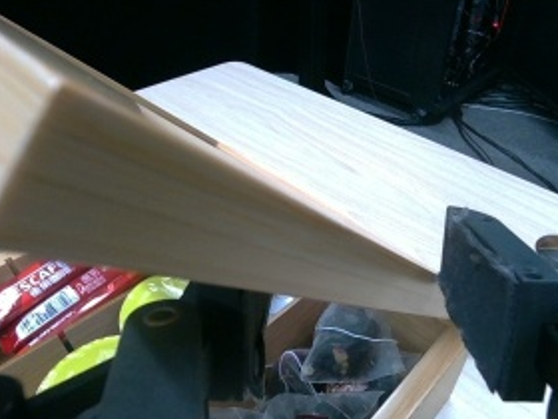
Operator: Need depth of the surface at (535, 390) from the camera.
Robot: 0.2 ft.
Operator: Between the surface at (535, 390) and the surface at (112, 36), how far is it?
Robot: 4.8 ft.
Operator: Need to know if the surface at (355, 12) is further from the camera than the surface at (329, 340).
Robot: Yes.
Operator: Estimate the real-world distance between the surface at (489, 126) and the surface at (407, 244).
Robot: 5.6 ft.
